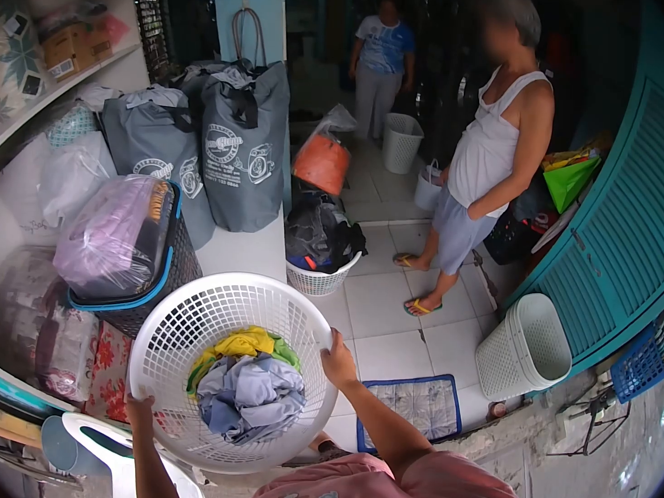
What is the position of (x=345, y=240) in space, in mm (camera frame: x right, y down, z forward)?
(67, -42, 1347)

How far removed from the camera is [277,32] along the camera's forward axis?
89.2 centimetres

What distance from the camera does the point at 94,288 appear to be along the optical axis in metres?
0.444

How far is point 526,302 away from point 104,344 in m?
1.765

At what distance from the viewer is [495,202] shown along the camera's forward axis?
0.808 meters

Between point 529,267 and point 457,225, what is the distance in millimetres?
843

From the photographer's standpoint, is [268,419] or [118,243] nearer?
[118,243]

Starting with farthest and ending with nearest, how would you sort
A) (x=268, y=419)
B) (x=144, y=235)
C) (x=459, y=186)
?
(x=459, y=186) > (x=268, y=419) > (x=144, y=235)

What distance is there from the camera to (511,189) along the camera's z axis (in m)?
0.734

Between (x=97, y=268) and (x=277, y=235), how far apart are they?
783mm

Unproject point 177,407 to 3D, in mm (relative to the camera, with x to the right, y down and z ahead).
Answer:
(-372, 402, 533)

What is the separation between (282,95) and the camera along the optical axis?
876 mm

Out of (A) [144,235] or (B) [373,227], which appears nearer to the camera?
(A) [144,235]

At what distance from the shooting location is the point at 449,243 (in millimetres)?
1025

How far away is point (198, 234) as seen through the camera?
97.7 cm

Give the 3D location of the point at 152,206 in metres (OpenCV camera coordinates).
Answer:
(-0.459, -0.110, 0.603)

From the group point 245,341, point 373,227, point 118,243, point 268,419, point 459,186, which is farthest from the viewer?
point 373,227

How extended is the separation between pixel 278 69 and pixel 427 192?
1.343m

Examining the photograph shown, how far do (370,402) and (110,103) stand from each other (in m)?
1.016

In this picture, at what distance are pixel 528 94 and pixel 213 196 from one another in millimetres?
1134

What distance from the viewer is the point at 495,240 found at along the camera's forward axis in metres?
1.635

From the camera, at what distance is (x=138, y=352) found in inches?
18.60

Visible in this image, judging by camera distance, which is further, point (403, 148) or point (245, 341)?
point (403, 148)
